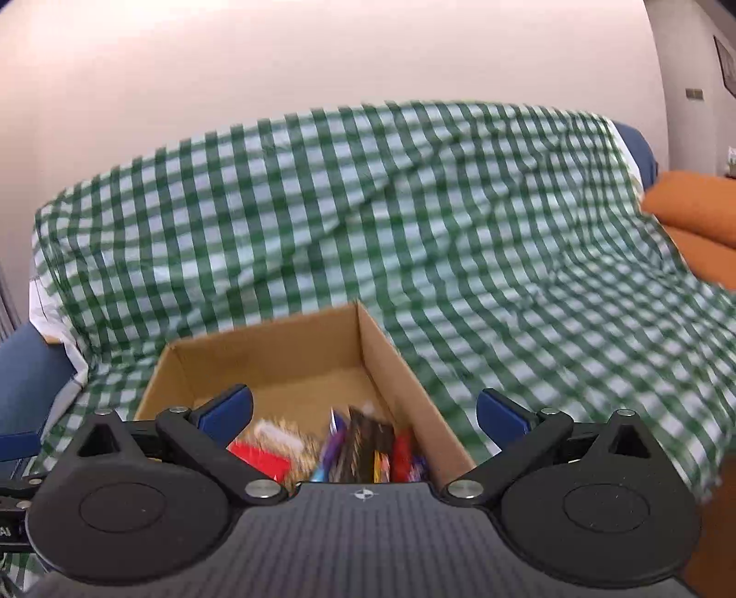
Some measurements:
Tell which is farther away: the spot at (481, 291) or the spot at (399, 397). -> spot at (481, 291)
From where this photo was taken, how far away is the spot at (629, 393)? (Unit: millimetres) -> 375
What's farther from the viewpoint: the spot at (280, 396) or the spot at (350, 244)? -> spot at (350, 244)
How far do you reckon the spot at (350, 244) is from the spot at (399, 397)? (Unit: millimetres) -> 426
